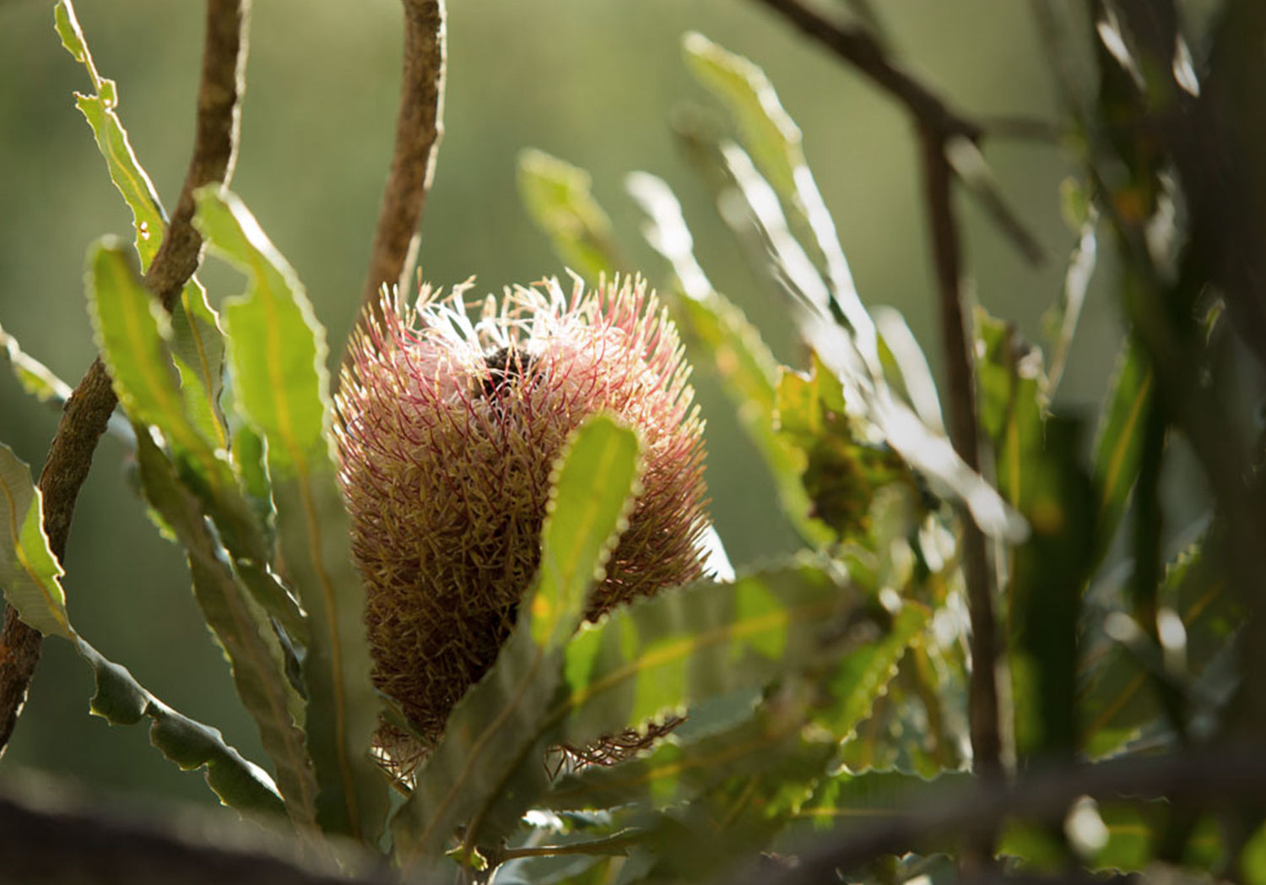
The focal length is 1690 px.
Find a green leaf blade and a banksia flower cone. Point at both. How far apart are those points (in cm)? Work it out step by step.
Green leaf blade: pixel (531, 659), depth: about 29.7 cm
Banksia flower cone: pixel (496, 462), depth: about 38.4 cm
Difference across the image: about 3.6 cm
Depth difference = 38.4 - 29.7 = 8.7 cm
Total distance = sqrt(difference across the image^2 + depth difference^2) = sqrt(3.6^2 + 8.7^2) = 9.4 cm
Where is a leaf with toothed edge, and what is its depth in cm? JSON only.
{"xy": [305, 507], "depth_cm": 29.6}
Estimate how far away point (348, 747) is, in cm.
30.5
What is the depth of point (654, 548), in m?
0.39
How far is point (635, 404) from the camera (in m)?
0.39
